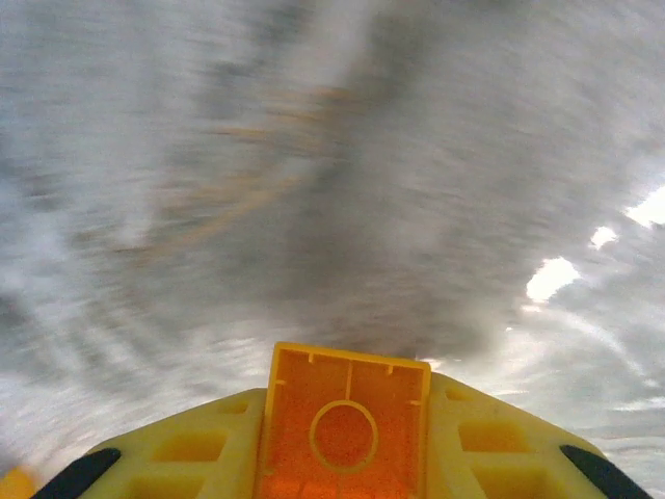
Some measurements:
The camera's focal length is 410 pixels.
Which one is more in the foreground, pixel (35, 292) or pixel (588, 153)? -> Pixel (588, 153) sits closer.
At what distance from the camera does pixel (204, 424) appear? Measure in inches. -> Depth: 2.8 inches.
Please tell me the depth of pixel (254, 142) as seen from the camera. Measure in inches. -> Looks like 3.5 inches.
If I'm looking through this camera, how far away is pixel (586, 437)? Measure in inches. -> Estimated at 3.9 inches.
